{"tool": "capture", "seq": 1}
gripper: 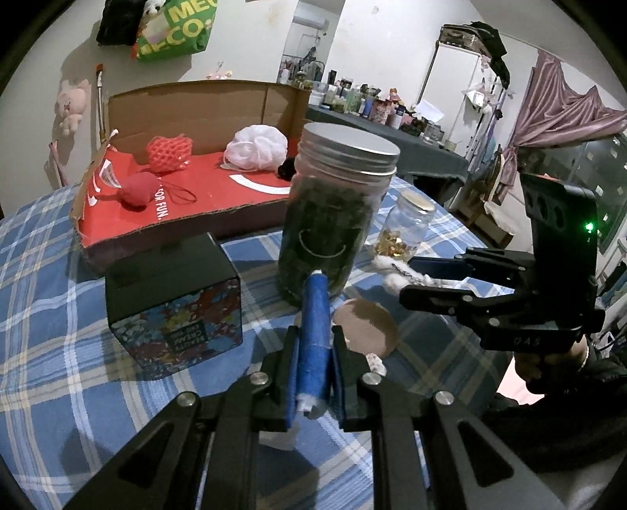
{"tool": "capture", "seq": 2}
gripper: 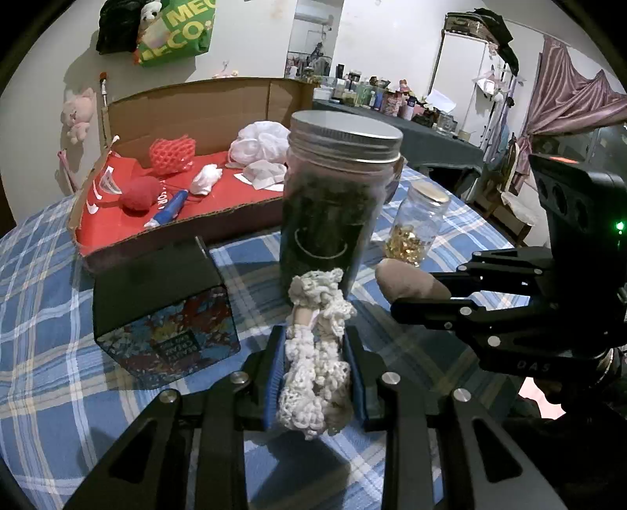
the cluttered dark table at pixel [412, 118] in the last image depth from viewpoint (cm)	120.8
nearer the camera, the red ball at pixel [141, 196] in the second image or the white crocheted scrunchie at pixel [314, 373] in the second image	white crocheted scrunchie
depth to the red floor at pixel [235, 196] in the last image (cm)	26.0
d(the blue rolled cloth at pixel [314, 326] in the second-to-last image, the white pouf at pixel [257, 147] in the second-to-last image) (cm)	29.7
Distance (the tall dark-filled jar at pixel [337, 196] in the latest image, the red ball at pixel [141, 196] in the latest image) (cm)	22.9
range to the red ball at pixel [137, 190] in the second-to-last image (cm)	20.2
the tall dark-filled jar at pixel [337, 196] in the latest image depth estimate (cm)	10.7
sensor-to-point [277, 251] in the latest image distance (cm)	21.1
